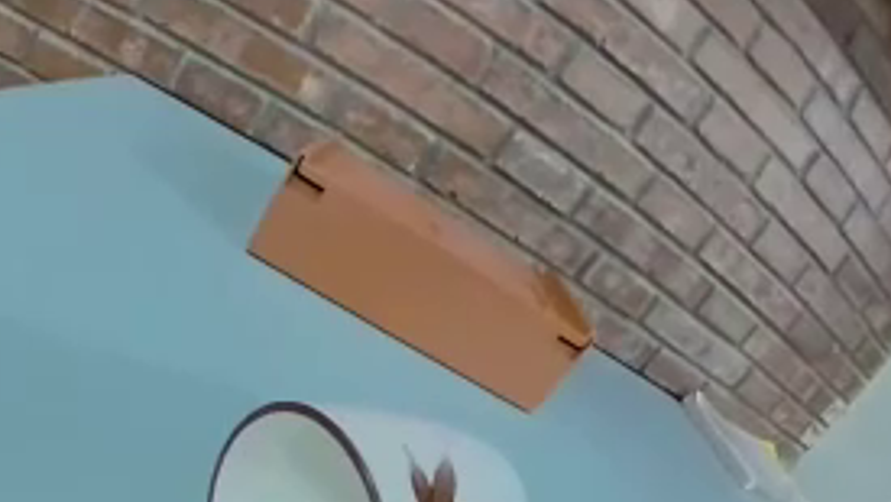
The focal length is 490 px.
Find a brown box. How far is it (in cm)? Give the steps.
Location: (341, 225)
Edge pixels: (279, 189), (570, 364)
Size in the image = √((570 − 279)² + (364 − 189)²) = 340 px
True size ≈ 23.3 cm
Depth = focal length × true size / size in the image = 490 × 23.3 / 340 = 33.6 cm
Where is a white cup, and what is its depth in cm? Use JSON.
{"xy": [393, 480], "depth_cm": 11.1}
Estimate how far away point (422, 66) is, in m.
0.49
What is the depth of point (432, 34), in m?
0.47
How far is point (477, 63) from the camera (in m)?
0.49
